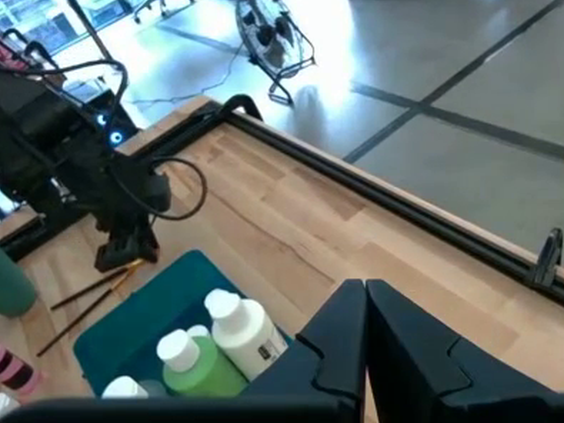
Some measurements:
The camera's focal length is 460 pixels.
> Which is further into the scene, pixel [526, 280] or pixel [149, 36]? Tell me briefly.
I think pixel [149, 36].
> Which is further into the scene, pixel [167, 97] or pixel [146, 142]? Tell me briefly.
I think pixel [167, 97].
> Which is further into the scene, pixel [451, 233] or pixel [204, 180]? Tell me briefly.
I think pixel [204, 180].
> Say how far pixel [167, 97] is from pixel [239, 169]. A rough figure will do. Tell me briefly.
That's roughly 277 centimeters.
